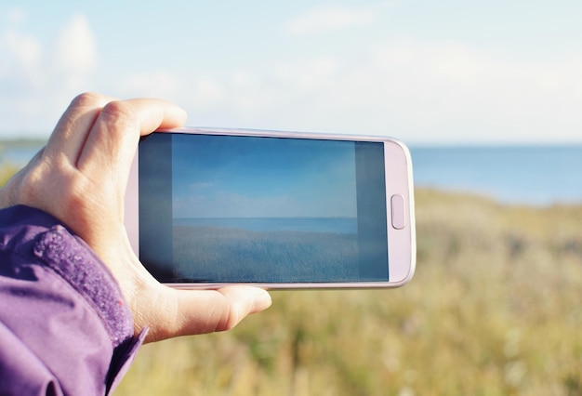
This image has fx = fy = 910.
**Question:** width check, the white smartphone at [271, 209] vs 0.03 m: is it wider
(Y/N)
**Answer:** Y

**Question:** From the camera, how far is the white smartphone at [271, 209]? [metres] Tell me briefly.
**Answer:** 0.407 m from the camera.

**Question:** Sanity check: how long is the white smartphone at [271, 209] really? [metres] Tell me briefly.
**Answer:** That's around 0.128 m.

